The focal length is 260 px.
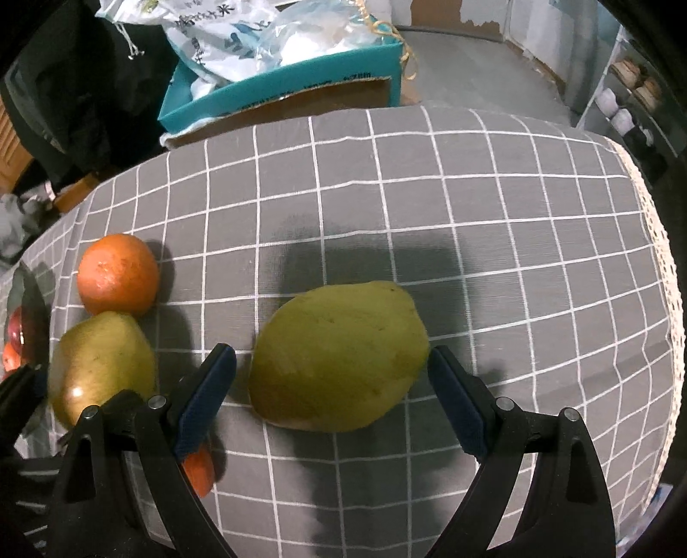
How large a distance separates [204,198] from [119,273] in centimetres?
8.3

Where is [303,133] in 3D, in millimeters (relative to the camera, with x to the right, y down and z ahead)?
(-19, -98, 159)

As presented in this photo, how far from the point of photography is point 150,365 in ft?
0.351

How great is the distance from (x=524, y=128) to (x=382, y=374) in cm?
19.8

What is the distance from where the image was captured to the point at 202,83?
0.319 m

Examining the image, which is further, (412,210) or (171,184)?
(171,184)

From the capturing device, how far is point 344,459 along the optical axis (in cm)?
12.0

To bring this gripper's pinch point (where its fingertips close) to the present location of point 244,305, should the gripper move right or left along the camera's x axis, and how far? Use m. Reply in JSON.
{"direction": "left", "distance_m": 0.054}

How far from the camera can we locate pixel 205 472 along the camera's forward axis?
0.108 m

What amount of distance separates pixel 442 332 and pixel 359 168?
110 millimetres

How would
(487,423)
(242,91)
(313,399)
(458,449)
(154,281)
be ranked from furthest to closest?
(242,91)
(154,281)
(458,449)
(313,399)
(487,423)

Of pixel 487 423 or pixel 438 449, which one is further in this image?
pixel 438 449

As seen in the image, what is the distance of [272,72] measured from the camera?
249 millimetres

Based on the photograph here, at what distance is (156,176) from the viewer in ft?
0.583

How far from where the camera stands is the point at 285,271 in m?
0.155

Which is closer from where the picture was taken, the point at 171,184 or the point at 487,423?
the point at 487,423

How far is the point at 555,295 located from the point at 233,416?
0.705ft

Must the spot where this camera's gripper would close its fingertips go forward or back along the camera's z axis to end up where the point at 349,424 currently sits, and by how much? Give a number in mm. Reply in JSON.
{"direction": "back", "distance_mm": 37}

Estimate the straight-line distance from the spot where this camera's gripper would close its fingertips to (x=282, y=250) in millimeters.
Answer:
68

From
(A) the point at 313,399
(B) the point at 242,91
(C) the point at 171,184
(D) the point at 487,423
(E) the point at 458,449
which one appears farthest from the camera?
(B) the point at 242,91

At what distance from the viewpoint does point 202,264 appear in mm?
164

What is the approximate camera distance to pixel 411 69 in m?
0.279

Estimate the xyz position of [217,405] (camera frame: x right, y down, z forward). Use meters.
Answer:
(-0.045, 0.050, 0.089)

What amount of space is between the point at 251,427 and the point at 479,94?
1.084 m

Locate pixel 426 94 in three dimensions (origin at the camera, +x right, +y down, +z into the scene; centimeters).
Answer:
(31.5, -61.4, 68.9)

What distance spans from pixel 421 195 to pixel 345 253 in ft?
0.197

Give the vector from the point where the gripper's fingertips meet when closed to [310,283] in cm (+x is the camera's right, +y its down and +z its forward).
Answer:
(-1.3, -3.3, 2.3)
